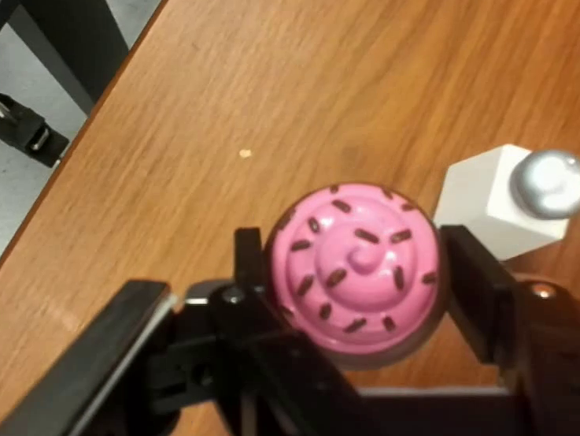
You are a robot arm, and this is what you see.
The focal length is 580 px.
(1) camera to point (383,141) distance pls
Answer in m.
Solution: Approximately 0.276 metres.
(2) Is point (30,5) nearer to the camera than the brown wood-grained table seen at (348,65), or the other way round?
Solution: That would be the brown wood-grained table seen at (348,65).
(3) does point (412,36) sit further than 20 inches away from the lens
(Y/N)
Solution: N
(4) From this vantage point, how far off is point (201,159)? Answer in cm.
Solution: It's roughly 26.7 centimetres from the lens.
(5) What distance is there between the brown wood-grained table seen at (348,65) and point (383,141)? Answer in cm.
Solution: It comes to 4.1 centimetres.
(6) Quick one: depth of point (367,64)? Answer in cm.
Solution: Roughly 28.2 centimetres.
